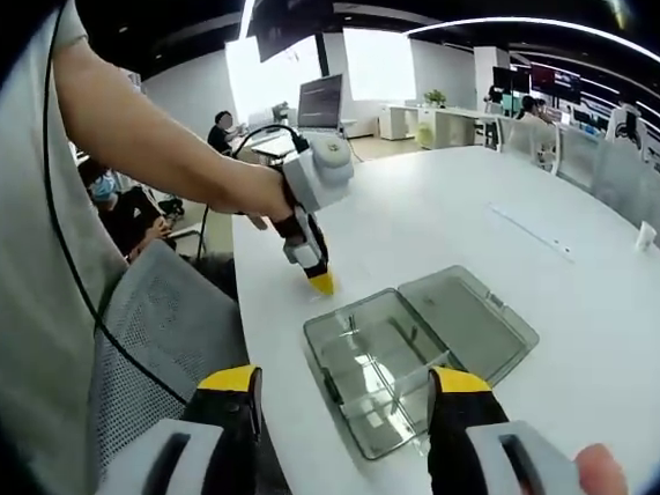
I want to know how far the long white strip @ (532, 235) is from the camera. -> Approximately 388 mm.
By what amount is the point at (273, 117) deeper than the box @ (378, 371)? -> That's about 2131 mm.
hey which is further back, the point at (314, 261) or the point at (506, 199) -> It's the point at (506, 199).
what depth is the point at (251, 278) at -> 408 mm, roughly.
